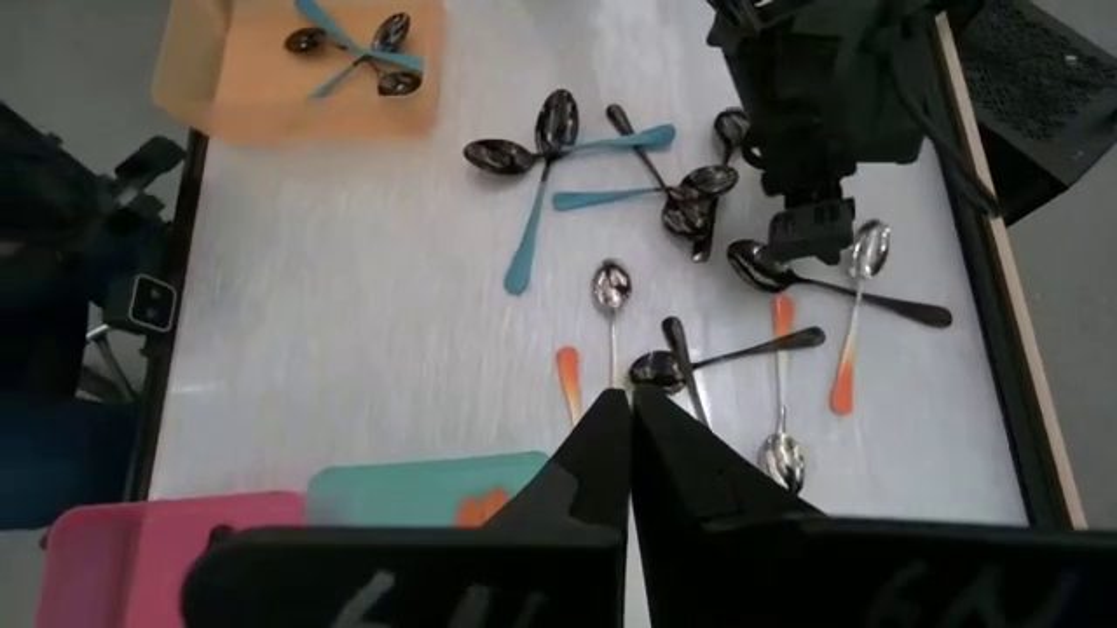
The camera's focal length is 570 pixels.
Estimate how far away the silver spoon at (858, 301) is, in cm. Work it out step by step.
Real size ~ 17.8 cm
Endpoints: (833, 410), (877, 221)
Size in the image = sqrt((877 - 833)**2 + (410 - 221)**2) = 194 px
Depth = focal length * real size / size in the image = 570 * 17.8 / 194 = 52.3 cm
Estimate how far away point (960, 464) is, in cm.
45.7
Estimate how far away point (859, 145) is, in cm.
35.9
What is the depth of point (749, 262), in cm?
48.9
